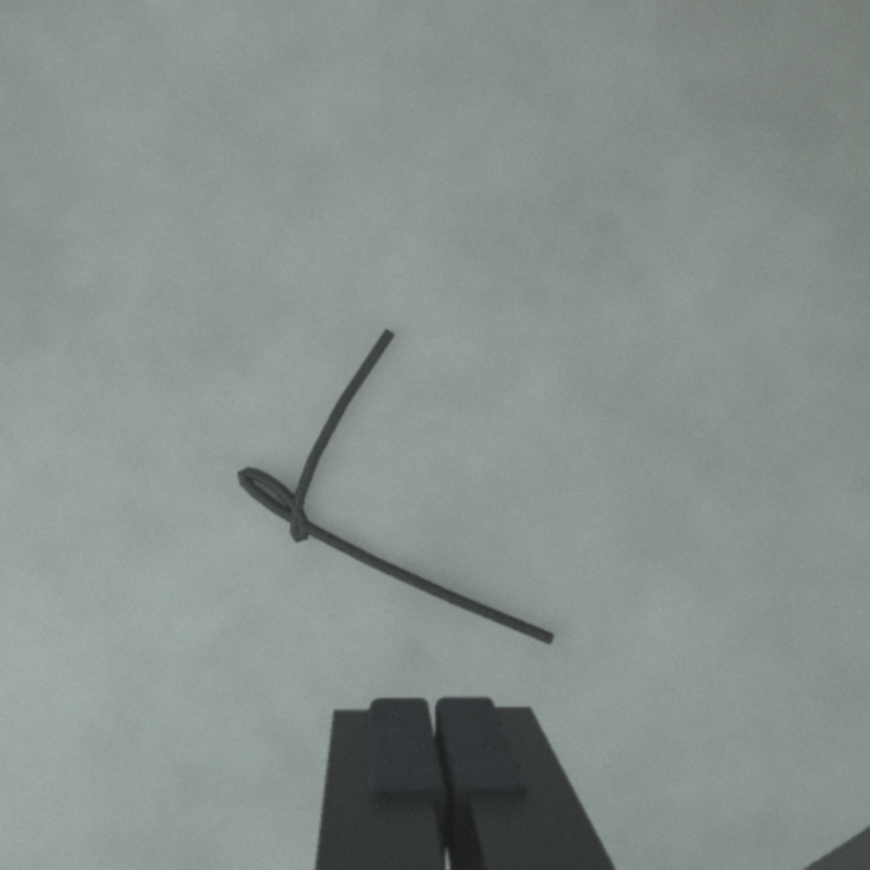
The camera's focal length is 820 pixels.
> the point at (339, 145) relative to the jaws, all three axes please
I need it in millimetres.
left 24, then up 176, then forward 255
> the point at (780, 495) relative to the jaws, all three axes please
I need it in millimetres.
right 182, then up 13, then forward 245
